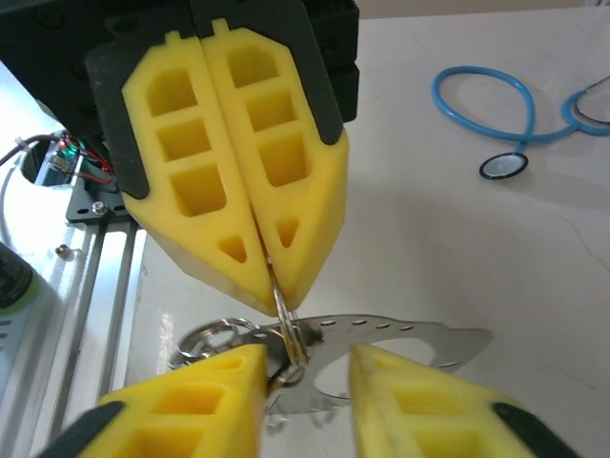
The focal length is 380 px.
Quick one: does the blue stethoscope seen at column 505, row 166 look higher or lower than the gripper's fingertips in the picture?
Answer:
Higher
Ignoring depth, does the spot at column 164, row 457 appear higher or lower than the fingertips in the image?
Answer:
Lower
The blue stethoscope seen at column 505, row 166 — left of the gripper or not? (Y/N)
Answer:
N
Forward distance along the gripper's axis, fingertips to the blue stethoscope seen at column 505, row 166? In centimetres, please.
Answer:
About 30.1 centimetres
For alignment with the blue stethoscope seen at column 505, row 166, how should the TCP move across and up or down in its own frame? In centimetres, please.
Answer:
20.2 centimetres right, 4.2 centimetres down
